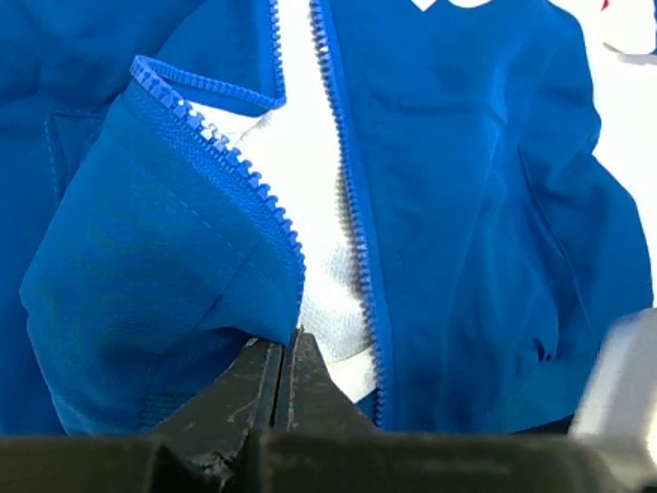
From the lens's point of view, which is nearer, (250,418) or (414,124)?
(250,418)

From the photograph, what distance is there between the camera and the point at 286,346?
12.7 centimetres

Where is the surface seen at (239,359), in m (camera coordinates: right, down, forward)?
(-0.018, 0.023, 0.116)

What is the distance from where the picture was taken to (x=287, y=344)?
12.8 cm

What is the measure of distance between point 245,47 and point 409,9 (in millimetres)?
94

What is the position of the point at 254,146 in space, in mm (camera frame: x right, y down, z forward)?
(-29, -39, 232)

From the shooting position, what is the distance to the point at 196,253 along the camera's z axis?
0.129m

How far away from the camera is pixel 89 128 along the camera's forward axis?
0.651 ft

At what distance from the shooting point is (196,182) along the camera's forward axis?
12.8 centimetres

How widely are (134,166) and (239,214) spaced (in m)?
0.027

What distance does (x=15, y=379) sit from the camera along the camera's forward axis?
17.5cm

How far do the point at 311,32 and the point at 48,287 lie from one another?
16.9 cm

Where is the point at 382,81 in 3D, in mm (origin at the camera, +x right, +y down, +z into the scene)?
(24, -73, 267)

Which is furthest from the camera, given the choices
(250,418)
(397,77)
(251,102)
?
(397,77)

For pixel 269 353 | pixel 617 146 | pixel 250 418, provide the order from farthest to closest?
pixel 617 146
pixel 269 353
pixel 250 418

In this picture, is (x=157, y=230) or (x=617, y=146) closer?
(x=157, y=230)

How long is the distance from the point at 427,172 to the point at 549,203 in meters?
0.088

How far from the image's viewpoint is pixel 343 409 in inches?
3.58

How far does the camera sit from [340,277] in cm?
24.6

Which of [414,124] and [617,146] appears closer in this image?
[414,124]

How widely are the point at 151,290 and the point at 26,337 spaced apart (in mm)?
73

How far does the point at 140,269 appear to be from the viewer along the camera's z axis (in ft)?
0.430

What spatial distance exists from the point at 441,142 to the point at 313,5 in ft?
0.269
